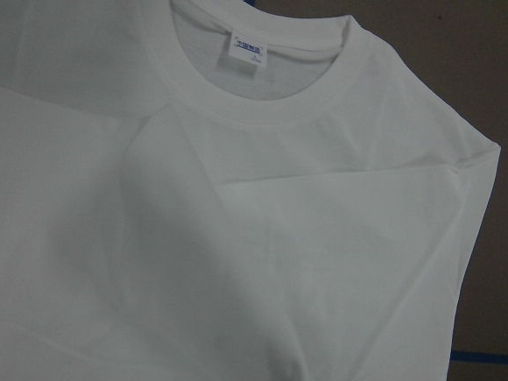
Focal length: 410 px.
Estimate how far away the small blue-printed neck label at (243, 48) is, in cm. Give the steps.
Physical size ≈ 2.9 cm
Edges: (230, 43), (265, 56)
Size in pixels = √((265 − 230)² + (56 − 43)²) = 37 px
Distance = focal length × physical size ÷ size in pixels = 410 × 2.9 ÷ 37 = 32.1 cm
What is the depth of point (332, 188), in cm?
34.7
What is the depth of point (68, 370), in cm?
26.8
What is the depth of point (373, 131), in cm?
36.3
